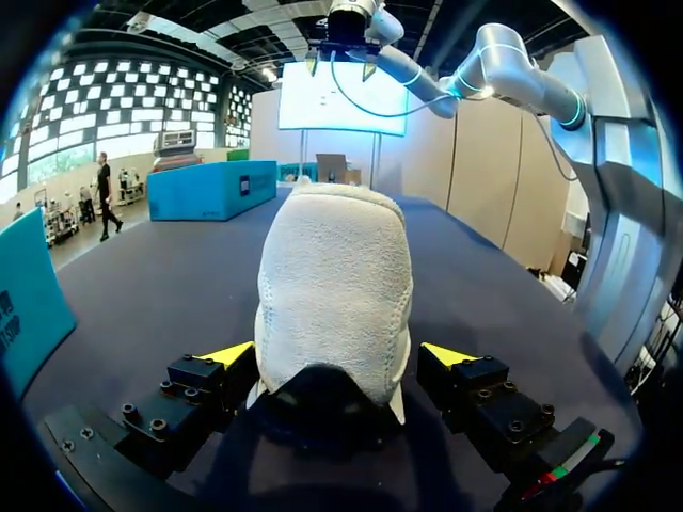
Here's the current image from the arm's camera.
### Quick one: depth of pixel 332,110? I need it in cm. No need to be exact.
153 cm

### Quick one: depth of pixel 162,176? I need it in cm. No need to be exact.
43 cm

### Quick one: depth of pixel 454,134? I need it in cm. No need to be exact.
175 cm

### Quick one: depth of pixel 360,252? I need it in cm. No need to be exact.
8 cm

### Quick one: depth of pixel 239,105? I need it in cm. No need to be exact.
491 cm

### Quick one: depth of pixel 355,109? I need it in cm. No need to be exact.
152 cm

